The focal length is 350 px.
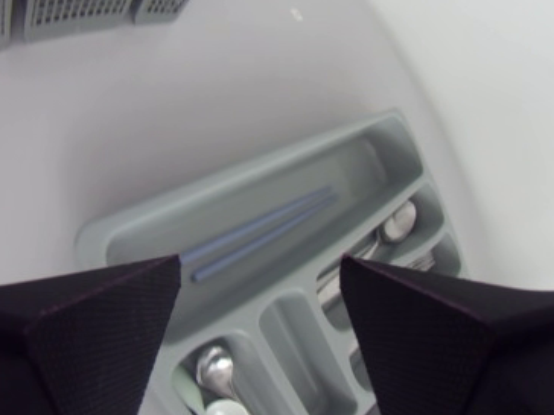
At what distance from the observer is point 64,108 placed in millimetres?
204

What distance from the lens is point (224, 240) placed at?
0.833 feet

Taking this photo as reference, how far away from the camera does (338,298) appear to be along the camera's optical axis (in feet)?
0.994

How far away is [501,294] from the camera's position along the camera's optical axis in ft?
0.198

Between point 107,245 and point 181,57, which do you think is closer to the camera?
point 107,245

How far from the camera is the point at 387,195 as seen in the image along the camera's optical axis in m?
0.342

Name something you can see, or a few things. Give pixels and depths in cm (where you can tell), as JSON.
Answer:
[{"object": "spoon", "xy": [222, 373], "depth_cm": 21.8}, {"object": "blue sticks", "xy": [265, 234], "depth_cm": 28.0}, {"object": "organizer", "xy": [142, 228]}]

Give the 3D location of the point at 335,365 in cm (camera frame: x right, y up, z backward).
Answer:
(4.4, -12.0, -23.9)

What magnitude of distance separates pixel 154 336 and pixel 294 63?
0.355 meters

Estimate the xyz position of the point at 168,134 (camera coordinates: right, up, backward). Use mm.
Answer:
(-84, 55, -252)

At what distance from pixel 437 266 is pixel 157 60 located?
1.262 ft

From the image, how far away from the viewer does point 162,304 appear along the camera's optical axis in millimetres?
98

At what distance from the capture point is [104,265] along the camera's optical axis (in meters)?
0.170

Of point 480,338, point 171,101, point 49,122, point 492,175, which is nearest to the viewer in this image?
point 480,338

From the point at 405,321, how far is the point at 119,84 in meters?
0.252

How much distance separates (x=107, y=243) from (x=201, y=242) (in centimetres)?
8.1

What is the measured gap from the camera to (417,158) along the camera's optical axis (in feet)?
1.219

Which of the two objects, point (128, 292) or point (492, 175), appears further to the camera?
point (492, 175)
